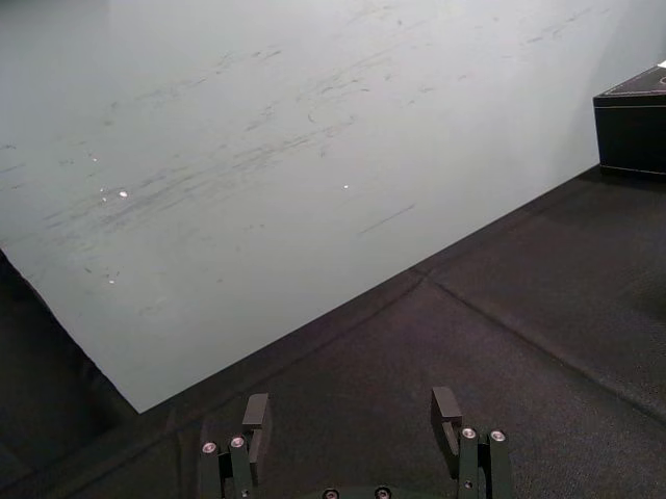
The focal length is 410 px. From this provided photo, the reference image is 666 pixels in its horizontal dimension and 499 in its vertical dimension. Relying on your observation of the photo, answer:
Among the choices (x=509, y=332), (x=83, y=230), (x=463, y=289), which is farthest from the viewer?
(x=83, y=230)

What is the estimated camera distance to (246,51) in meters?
0.601

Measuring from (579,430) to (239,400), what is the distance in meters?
0.369

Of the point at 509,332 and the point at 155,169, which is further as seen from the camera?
the point at 155,169

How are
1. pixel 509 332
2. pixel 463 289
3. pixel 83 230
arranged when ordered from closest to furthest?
pixel 509 332 < pixel 463 289 < pixel 83 230

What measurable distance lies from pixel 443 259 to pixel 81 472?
548mm

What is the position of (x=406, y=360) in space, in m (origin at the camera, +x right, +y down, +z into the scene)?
(0.076, 0.121, 0.452)

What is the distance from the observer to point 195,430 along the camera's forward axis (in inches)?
19.43

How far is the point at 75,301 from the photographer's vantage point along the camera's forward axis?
645 mm

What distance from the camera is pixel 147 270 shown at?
650 millimetres

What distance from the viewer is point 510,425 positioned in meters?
0.316

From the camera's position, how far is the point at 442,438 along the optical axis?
14.8cm

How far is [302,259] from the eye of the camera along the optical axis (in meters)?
0.699

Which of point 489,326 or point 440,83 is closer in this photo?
point 489,326

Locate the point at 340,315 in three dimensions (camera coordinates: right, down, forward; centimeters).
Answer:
(0.6, 9.3, 58.7)

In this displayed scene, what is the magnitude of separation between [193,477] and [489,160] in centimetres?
67.3

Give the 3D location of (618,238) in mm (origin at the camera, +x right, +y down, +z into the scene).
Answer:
(319, -13, 462)

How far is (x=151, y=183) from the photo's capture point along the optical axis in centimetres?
62.1

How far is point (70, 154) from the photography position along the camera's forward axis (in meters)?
0.605

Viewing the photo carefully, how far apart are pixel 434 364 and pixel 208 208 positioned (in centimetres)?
41.2

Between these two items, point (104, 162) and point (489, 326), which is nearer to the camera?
point (489, 326)

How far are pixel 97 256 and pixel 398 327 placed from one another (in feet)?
1.546

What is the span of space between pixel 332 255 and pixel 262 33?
1.176 feet
